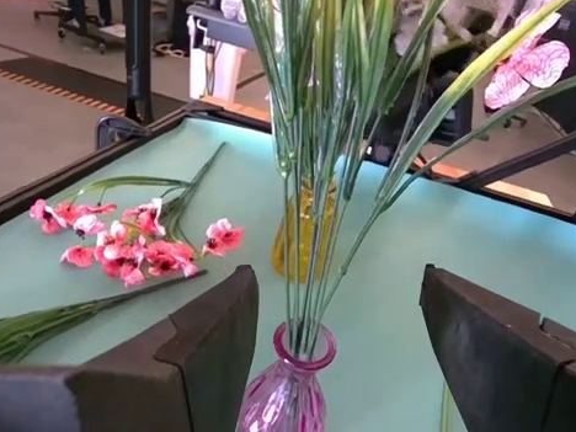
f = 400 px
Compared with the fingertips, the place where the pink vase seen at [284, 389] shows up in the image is lower.
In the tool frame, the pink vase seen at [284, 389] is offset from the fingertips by 24 millimeters left, 127 millimeters down and 94 millimeters forward.
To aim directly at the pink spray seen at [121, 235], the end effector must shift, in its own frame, down.
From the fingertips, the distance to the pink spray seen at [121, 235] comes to 317 millimeters.
